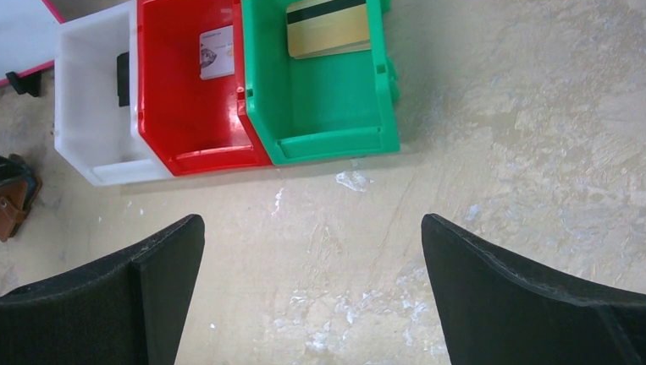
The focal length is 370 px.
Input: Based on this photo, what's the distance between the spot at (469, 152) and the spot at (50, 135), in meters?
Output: 0.549m.
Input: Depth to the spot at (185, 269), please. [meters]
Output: 0.128m.
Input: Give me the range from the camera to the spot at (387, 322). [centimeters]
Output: 34.2cm.
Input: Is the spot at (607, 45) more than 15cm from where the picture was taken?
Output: Yep.
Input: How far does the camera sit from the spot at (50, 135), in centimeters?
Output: 50.9cm.
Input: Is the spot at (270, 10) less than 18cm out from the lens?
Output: Nope.
